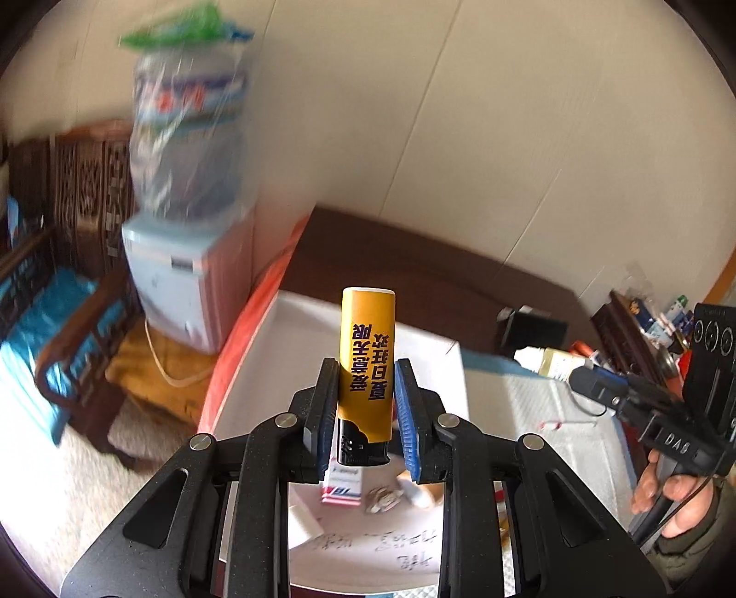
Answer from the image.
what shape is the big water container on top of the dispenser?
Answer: roughly cylindrical
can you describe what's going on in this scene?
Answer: a black gripper is holding a yellow object with dark chinese writing above a white box with a few small items inside. off to the right, a hand is holding another black gripper that has a small pale bottle in its jaws. behind them are a dark table, a water dispenser and a carved wooden chair against a plain wall.
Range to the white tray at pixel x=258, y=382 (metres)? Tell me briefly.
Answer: Maybe 0.290 m.
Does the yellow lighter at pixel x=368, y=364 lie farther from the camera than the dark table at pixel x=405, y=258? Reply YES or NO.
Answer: NO
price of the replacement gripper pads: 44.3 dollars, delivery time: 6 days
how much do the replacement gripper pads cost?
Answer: the replacement gripper pads cost 44.3 dollars.
